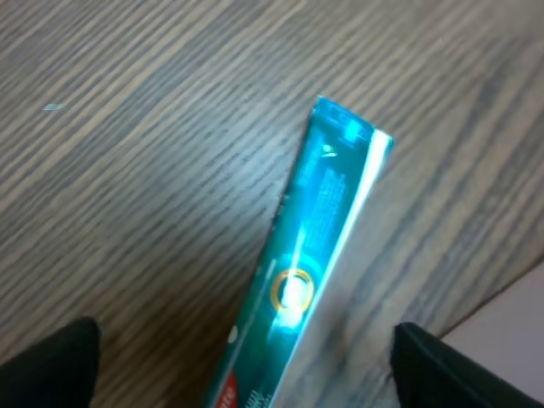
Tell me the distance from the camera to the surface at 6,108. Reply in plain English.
Judging by eye, the surface at 6,108 is 131mm from the camera.

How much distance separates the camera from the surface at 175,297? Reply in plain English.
In this image, the depth of the surface at 175,297 is roughly 133mm.

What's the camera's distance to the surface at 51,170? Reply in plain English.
The depth of the surface at 51,170 is 131mm.

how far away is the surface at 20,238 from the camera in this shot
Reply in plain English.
The surface at 20,238 lies at roughly 127mm from the camera.

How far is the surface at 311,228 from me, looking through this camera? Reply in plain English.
The surface at 311,228 has a depth from the camera of 126mm.

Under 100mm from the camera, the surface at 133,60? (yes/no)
no

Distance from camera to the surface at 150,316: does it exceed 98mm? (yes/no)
yes

